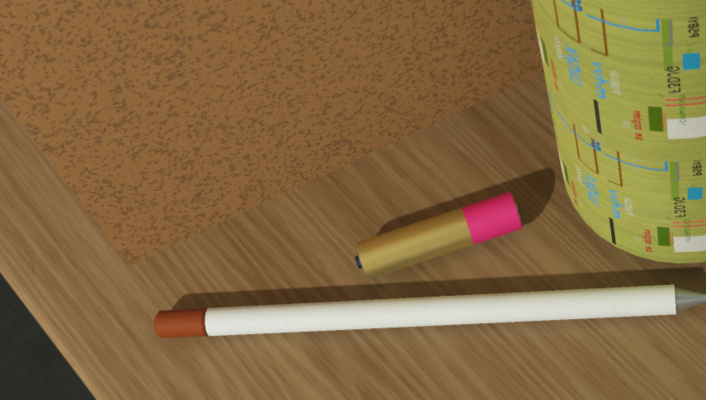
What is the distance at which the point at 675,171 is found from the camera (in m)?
0.339

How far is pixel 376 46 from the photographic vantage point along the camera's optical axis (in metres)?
0.385

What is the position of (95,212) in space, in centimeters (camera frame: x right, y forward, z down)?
(-6.9, 39.5, 0.3)

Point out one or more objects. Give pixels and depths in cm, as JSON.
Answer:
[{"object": "battery", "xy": [438, 235], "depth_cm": 39.3}]

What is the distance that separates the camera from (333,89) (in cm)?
39.2

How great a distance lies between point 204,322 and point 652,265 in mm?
120

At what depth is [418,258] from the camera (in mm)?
396

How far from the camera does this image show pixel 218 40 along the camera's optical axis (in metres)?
0.359

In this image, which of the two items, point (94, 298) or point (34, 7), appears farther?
point (94, 298)

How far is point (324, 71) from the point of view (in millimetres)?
385

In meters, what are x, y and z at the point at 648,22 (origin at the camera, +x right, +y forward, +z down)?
(0.058, 0.291, -0.035)

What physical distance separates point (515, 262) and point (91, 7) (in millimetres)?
133

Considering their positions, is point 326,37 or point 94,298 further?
point 94,298

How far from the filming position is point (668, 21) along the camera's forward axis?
0.289 meters

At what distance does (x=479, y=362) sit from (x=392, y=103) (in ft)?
0.247

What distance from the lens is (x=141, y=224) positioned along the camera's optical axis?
0.407 meters

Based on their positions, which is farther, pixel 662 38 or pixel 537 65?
pixel 537 65
